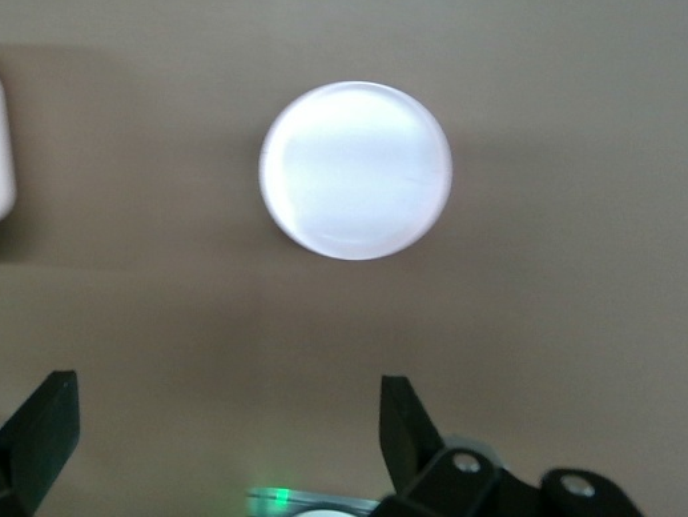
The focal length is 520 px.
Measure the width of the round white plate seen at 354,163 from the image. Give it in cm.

19.1

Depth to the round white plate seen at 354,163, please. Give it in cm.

53.5

